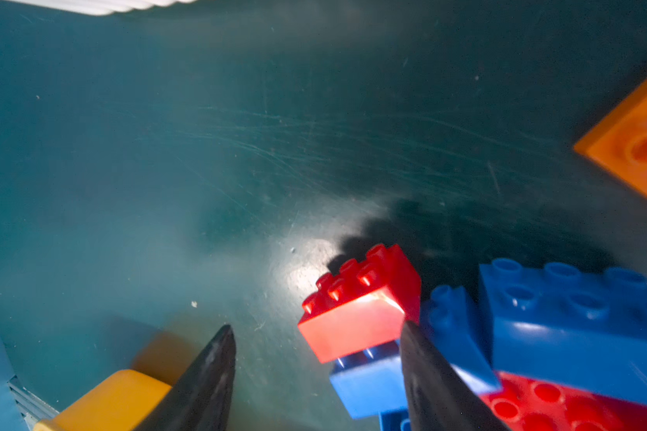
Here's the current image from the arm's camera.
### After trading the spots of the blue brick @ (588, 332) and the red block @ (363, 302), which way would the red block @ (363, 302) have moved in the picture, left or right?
right

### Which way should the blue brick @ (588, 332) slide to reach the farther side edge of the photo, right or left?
left

